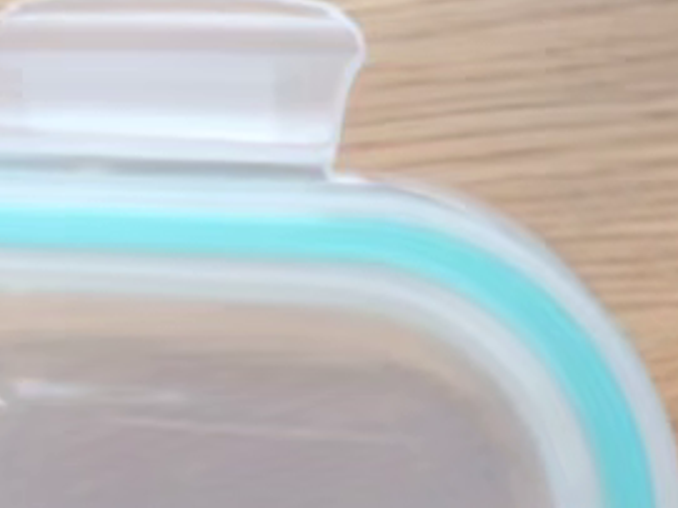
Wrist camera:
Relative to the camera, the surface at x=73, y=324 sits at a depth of 230 millimeters.
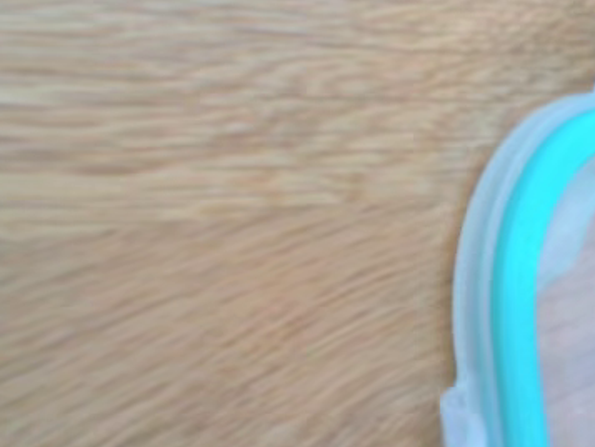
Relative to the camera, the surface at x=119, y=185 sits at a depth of 119 millimeters.
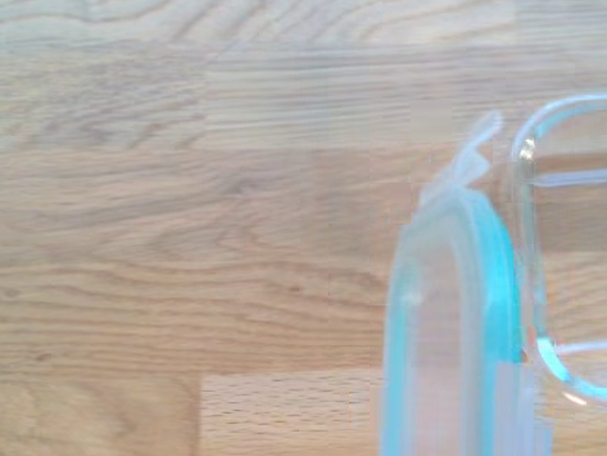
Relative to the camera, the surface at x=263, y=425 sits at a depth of 345 millimeters.
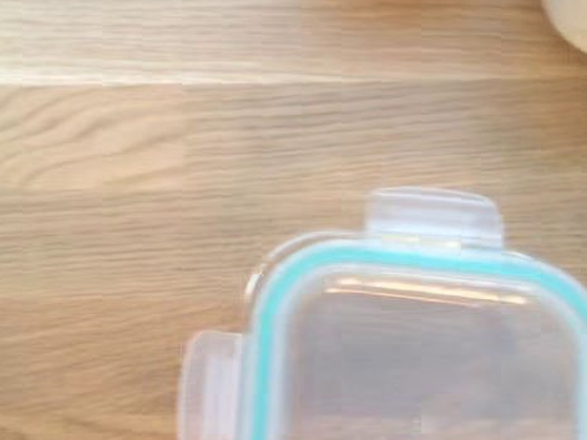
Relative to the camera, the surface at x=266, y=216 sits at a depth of 341 millimeters.
